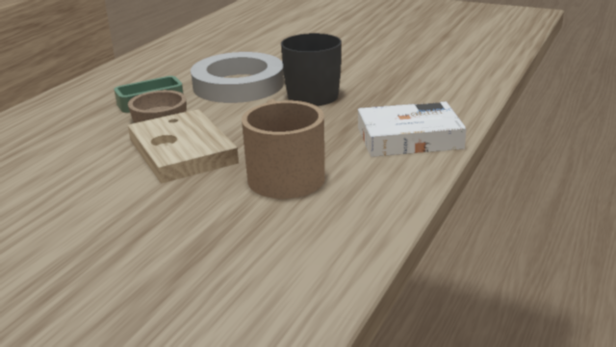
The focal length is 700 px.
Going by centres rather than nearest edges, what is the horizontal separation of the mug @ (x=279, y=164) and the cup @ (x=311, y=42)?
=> 20.3 centimetres.
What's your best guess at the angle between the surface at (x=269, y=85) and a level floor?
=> 90 deg.
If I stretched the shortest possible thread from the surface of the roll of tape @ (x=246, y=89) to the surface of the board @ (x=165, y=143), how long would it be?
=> 6.1 centimetres.
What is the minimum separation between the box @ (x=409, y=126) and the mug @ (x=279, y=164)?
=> 5.4 centimetres.
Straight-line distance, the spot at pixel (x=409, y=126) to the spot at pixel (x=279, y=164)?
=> 15.7 centimetres.
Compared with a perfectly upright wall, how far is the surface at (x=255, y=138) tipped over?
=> 0 deg.
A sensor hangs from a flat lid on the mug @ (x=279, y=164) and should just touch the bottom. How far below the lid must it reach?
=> 5.6 centimetres.
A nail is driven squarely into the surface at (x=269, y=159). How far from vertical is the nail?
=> 90 deg.
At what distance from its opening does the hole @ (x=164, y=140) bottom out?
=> 1.0 centimetres.
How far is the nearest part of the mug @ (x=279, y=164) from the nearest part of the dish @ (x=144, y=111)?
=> 11.7 centimetres.
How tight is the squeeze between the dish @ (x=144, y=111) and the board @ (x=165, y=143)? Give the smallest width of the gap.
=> 0.6 centimetres.
